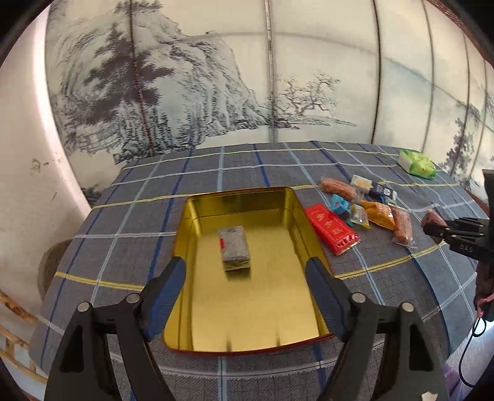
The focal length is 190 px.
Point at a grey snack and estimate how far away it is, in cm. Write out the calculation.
Position in the image: (235, 256)
Endpoints: (221, 250), (247, 246)
Apparent size = √((247 - 221)² + (250 - 246)²) = 26 px
Actual size ≈ 3.5 cm
Distance from the camera = focal length · actual size / apparent size = 190 · 3.5 / 26 = 25.6 cm
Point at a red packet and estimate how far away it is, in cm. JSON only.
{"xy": [335, 233], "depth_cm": 27.4}
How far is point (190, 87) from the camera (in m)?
0.57
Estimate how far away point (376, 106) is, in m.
0.62
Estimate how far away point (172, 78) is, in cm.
52.9
